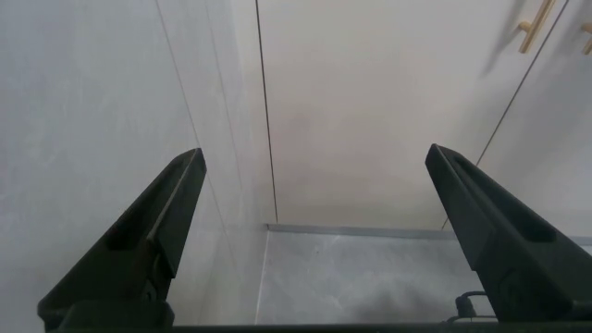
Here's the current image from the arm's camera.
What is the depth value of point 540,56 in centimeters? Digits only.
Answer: 43.0
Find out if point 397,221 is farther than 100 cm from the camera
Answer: Nope
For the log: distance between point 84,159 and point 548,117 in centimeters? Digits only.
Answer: 64.5
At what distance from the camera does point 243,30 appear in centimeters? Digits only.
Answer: 42.5
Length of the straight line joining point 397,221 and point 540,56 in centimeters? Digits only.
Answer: 41.9
